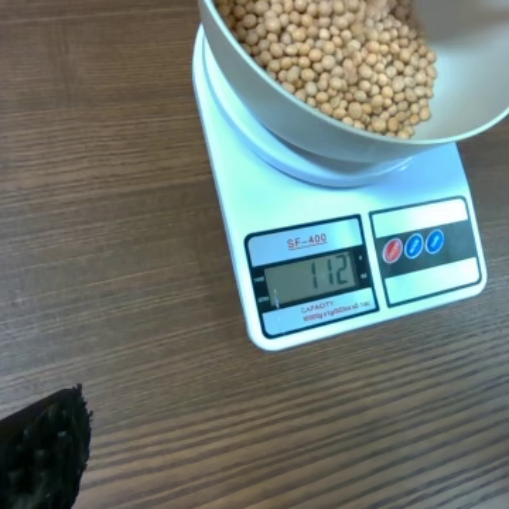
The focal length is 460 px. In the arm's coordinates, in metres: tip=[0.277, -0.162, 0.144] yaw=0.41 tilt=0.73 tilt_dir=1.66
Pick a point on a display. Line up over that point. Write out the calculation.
Display: at (303, 280)
Where the gripper would land: (229, 384)
Offset right in the picture ≈ 0.035 m
Offset up in the picture ≈ 0.055 m
Picture right, in the arm's axes = (cos(yaw), sin(yaw)) = (cos(0.41), sin(0.41)) = (0.917, 0.399)
Picture up, in the arm's axes = (-sin(yaw), cos(yaw)) = (-0.399, 0.917)
Move = offset right · picture right + offset up · picture up = 0.035 · (0.917, 0.399) + 0.055 · (-0.399, 0.917) = (0.010, 0.064) m
New position = tip + move = (0.277, -0.162) + (0.010, 0.064) = (0.287, -0.098) m
Distance to move = √(0.010² + 0.064²) = 0.065 m
Lined up before moving (within 0.02 m)? 0.065 ≥ 0.02, so no
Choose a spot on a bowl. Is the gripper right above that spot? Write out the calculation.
Bowl: at (485, 34)
Where the gripper would land: (229, 384)
Offset right in the picture ≈ 0.119 m
Offset up in the picture ≈ 0.183 m
Picture right, in the arm's axes = (cos(yaw), sin(yaw)) = (cos(0.41), sin(0.41)) = (0.917, 0.399)
Picture up, in the arm's axes = (-sin(yaw), cos(yaw)) = (-0.399, 0.917)
Move = offset right · picture right + offset up · picture up = 0.119 · (0.917, 0.399) + 0.183 · (-0.399, 0.917) = (0.036, 0.215) m
New position = tip + move = (0.277, -0.162) + (0.036, 0.215) = (0.313, 0.053) m
Distance to move = √(0.036² + 0.215²) = 0.218 m
Lined up (within 0.02 m)? 0.218 ≥ 0.02, so no
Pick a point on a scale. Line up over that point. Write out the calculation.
Scale: at (357, 249)
Where the gripper would land: (229, 384)
Offset right in the picture ≈ 0.065 m
Offset up in the picture ≈ 0.073 m
Picture right, in the arm's axes = (cos(yaw), sin(yaw)) = (cos(0.41), sin(0.41)) = (0.917, 0.399)
Picture up, in the arm's axes = (-sin(yaw), cos(yaw)) = (-0.399, 0.917)
Move = offset right · picture right + offset up · picture up = 0.065 · (0.917, 0.399) + 0.073 · (-0.399, 0.917) = (0.030, 0.093) m
New position = tip + move = (0.277, -0.162) + (0.030, 0.093) = (0.307, -0.069) m
Distance to move = √(0.030² + 0.093²) = 0.098 m
Lined up before moving (within 0.02 m)? 0.098 ≥ 0.02, so no
